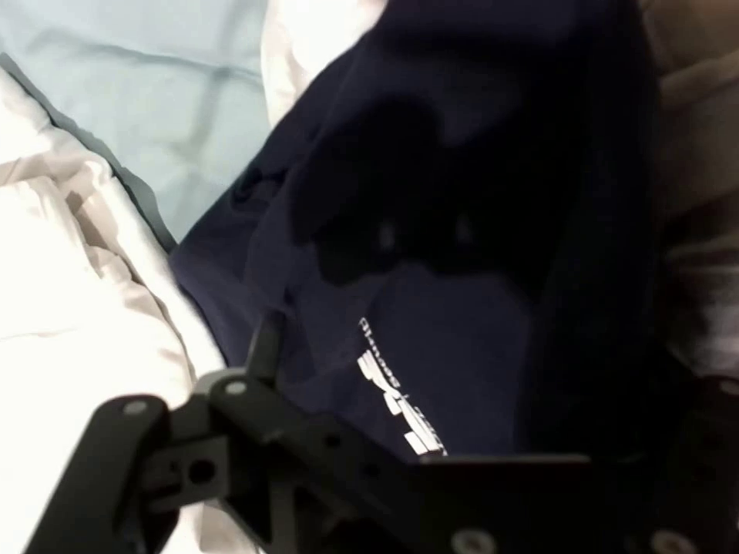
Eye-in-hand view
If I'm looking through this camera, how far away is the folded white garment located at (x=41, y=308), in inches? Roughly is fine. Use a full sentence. The z-distance from the camera to the folded white garment located at (x=41, y=308) is 13 inches.
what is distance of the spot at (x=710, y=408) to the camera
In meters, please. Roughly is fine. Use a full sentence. In this image, the depth of the spot at (x=710, y=408) is roughly 0.11 meters.
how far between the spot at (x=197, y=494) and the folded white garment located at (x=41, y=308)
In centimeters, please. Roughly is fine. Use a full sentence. The distance separating the spot at (x=197, y=494) and the folded white garment located at (x=41, y=308) is roughly 26 centimeters.
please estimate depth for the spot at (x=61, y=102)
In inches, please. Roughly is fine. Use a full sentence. The camera sees the spot at (x=61, y=102) at a depth of 11 inches.
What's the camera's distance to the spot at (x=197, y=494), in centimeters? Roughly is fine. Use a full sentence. The spot at (x=197, y=494) sits 11 centimeters from the camera.
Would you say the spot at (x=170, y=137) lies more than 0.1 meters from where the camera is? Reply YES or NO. YES.
